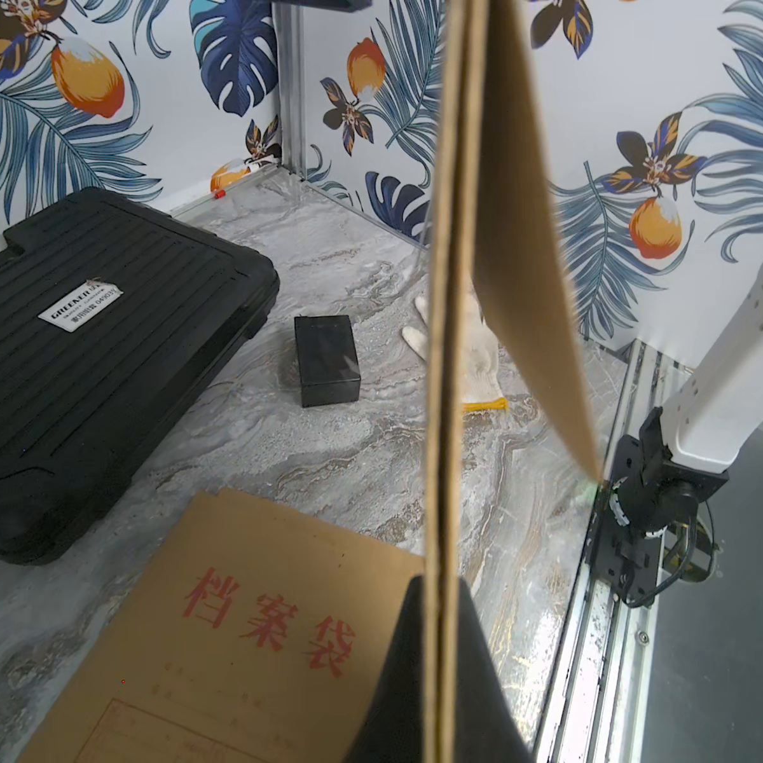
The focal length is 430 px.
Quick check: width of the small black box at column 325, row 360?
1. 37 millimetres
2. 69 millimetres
2.

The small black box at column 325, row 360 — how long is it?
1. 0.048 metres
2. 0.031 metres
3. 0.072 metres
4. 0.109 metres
4.

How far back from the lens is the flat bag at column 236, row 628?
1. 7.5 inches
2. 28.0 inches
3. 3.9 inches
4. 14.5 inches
4.

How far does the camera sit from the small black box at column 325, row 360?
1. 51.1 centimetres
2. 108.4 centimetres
1.

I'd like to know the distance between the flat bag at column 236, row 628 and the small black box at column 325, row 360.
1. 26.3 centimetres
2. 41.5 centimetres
1.

